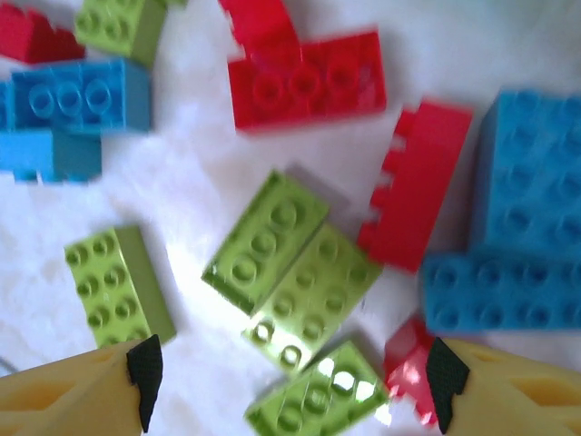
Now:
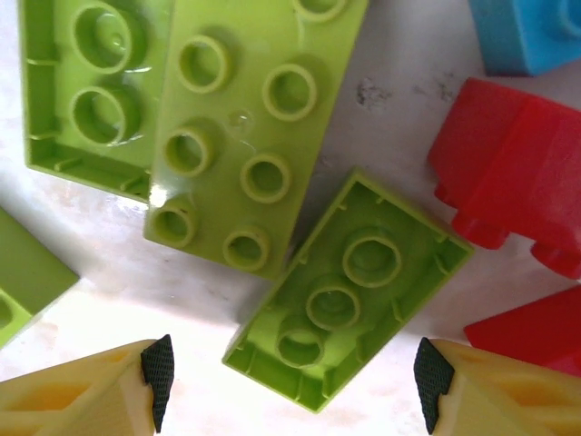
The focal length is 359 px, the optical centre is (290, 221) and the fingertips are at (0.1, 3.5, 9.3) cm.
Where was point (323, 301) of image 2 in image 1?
[310, 400]
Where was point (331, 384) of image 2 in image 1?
out of view
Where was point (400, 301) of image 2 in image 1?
[351, 412]
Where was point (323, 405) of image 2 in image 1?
out of view
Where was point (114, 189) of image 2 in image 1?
[236, 303]
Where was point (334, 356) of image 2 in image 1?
[306, 433]
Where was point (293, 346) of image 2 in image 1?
[286, 421]
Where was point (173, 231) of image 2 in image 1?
[257, 338]
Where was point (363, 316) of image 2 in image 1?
[328, 415]
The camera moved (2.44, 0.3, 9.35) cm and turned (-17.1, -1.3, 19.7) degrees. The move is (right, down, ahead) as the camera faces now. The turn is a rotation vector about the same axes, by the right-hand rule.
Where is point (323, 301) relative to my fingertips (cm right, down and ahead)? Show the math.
In image 1: (310, 400)
Lens distortion: small, but the parallax is too slight for a reliable depth
Depth by eye ≈ 9.4 cm
Right of the camera = (x − centre x) × depth ÷ focal length = (323 − 290) × 9.4 ÷ 359 = 0.9 cm
Down from the camera = (y − centre y) × depth ÷ focal length = (301 − 221) × 9.4 ÷ 359 = 2.1 cm
Offset = (right, down, depth) − fingertips = (0.9, 2.1, 9.4) − (0.1, 3.5, 9.3) = (0.8, -1.4, 0.1) cm
Between the fingers? maybe
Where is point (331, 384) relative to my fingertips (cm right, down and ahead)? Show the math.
In image 1: out of view, so can't triangulate
Depth by eye ≈ 10.1 cm
Right of the camera = (x − centre x) × depth ÷ focal length = (331 − 290) × 10.1 ÷ 359 = 1.2 cm
Down from the camera = (y − centre y) × depth ÷ focal length = (384 − 221) × 10.1 ÷ 359 = 4.6 cm
Offset = (right, down, depth) − fingertips = (1.2, 4.6, 10.1) − (0.1, 3.5, 9.3) = (1.1, 1.1, 0.8) cm
Between the fingers? maybe
